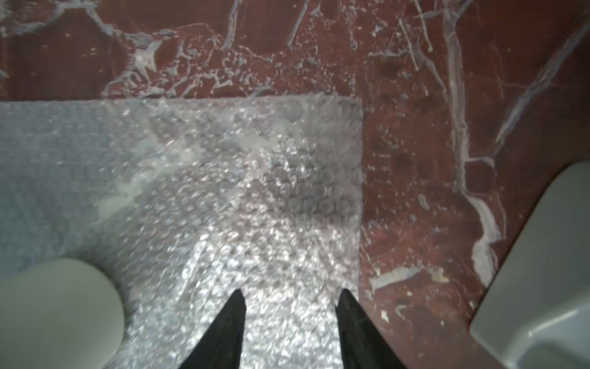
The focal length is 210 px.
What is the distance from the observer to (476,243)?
0.430 feet

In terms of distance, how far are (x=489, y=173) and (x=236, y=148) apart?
0.527ft

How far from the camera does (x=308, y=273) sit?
0.471 ft

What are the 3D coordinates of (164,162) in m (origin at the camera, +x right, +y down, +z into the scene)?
(-0.089, -0.013, 0.147)

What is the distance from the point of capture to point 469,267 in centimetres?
13.3

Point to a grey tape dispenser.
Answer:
(542, 287)

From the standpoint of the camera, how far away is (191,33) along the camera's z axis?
13.8 cm

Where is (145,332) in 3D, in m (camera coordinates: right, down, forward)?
(-0.112, 0.109, 0.160)

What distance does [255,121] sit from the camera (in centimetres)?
13.9

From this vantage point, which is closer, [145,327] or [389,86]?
[389,86]

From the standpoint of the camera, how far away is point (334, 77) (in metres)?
0.131

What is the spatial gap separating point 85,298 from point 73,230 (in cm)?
5.2

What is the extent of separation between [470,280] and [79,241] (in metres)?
0.281

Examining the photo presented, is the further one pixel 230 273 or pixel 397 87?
pixel 230 273

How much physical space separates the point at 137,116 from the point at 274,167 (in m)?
0.103

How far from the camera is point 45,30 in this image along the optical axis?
14.8 centimetres

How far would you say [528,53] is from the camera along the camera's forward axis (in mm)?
119
